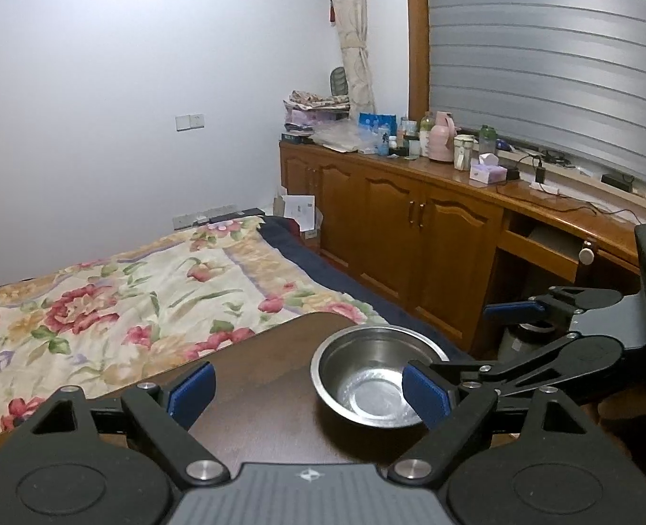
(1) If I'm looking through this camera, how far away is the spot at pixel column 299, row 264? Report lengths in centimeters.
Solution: Approximately 117 centimetres
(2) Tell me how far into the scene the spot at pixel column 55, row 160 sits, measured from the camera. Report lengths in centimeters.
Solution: Approximately 143 centimetres
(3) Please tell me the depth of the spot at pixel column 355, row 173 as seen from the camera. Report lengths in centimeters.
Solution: Approximately 171 centimetres
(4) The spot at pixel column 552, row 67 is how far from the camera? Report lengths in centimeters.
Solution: Approximately 112 centimetres
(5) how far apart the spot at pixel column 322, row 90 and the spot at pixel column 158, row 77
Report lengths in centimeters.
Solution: Approximately 111 centimetres
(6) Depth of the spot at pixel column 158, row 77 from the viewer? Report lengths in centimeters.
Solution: Approximately 162 centimetres
